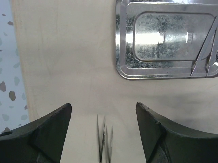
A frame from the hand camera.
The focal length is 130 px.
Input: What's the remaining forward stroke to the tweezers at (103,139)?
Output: 2.4 centimetres
